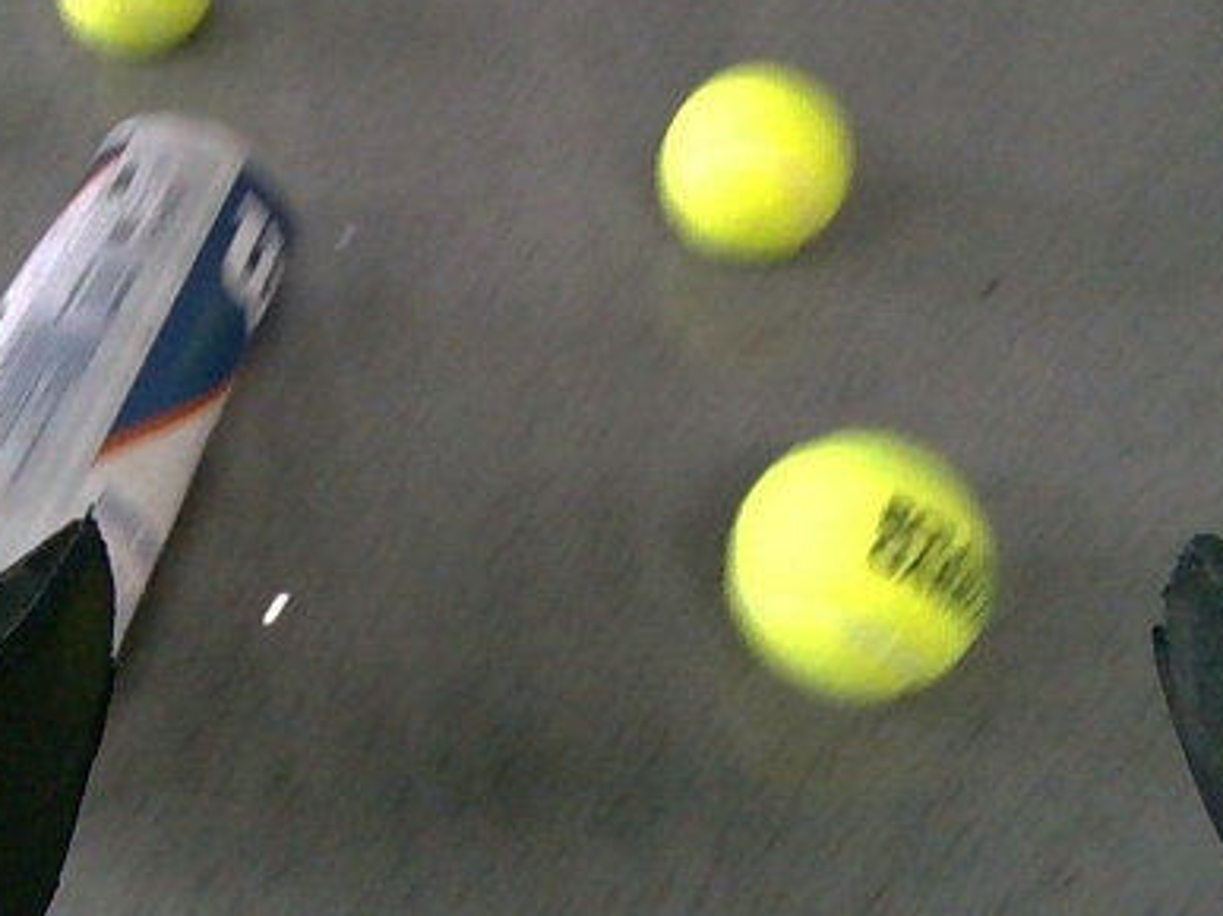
Side to side, the width of the ball @ x=861, y=579 is about 6.7 cm.
